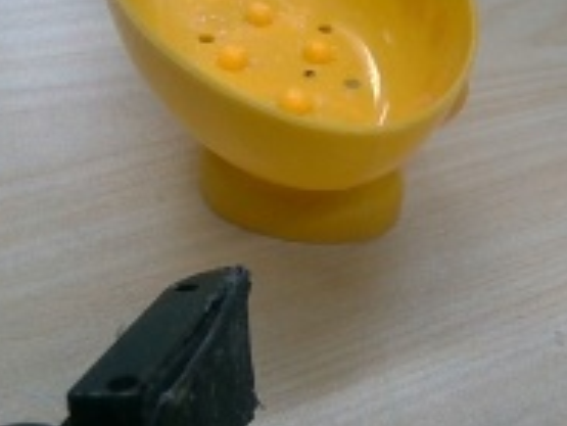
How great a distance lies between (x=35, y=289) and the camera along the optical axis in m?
0.15

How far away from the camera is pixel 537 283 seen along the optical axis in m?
0.16

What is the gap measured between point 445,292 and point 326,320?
3.0 centimetres

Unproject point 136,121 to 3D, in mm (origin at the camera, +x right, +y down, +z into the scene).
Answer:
(-38, -24, 188)

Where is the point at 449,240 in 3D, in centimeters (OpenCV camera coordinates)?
(4.3, 0.7, 16.7)

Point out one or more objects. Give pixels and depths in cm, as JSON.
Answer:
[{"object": "yellow dish", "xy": [286, 44], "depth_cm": 17.5}]

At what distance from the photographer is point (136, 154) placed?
0.589ft

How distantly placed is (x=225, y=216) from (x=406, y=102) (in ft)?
0.17

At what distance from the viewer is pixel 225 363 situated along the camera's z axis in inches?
3.48

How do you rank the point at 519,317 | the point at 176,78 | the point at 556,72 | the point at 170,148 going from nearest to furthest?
the point at 176,78
the point at 519,317
the point at 170,148
the point at 556,72

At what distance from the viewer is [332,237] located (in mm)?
162

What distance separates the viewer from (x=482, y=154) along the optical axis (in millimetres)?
190

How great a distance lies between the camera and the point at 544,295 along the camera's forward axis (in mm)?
157

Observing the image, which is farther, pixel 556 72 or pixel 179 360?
pixel 556 72

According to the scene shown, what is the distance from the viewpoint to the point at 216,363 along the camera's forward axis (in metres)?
0.09

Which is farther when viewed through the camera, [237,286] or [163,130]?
[163,130]
